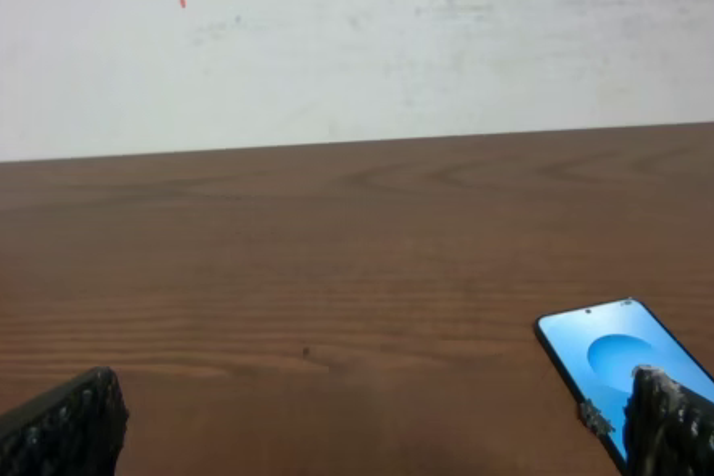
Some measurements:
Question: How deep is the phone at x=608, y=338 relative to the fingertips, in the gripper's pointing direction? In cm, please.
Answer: 18.0 centimeters from the fingertips.

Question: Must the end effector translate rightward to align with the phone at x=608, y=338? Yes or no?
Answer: Yes

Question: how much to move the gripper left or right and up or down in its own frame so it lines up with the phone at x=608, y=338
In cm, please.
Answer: The gripper should go 13.5 centimeters right and 13.1 centimeters down.

